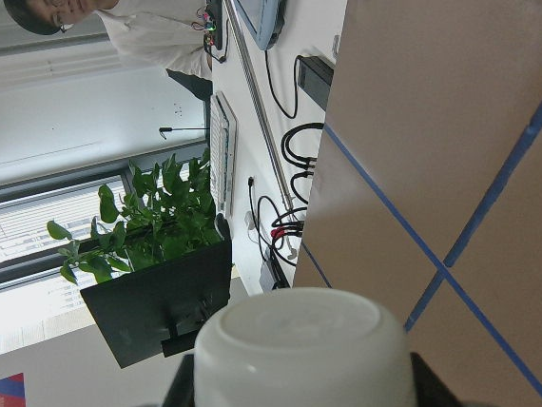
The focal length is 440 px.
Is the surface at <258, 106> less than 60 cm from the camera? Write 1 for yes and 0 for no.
0
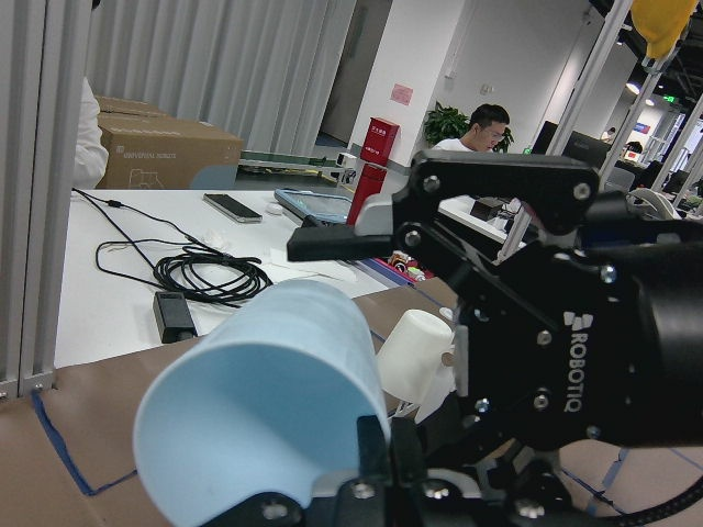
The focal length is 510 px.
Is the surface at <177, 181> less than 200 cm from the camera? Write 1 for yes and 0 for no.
0
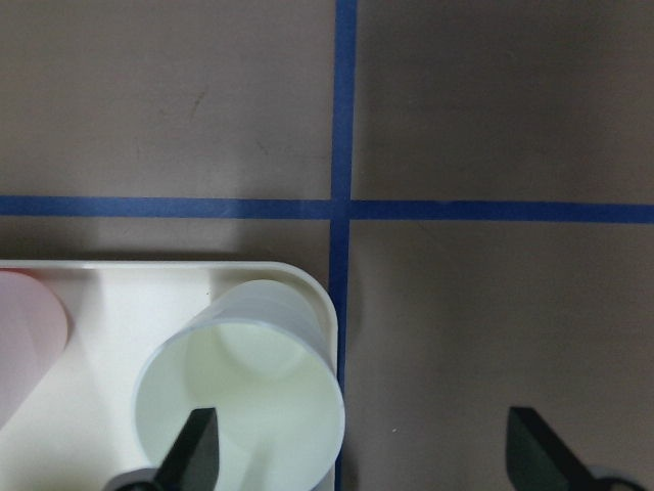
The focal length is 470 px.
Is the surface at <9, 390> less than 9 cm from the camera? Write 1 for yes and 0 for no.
0
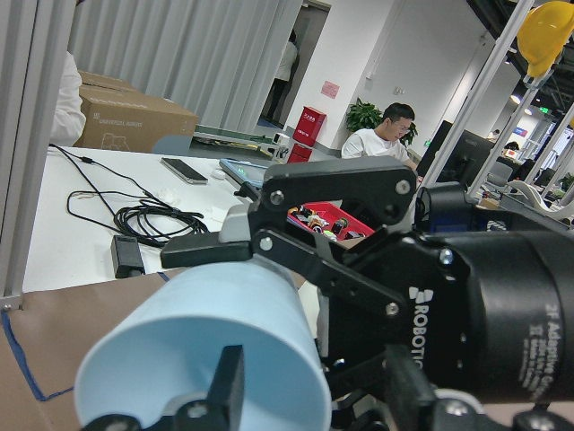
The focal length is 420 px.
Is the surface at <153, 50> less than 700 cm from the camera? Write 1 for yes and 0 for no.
1
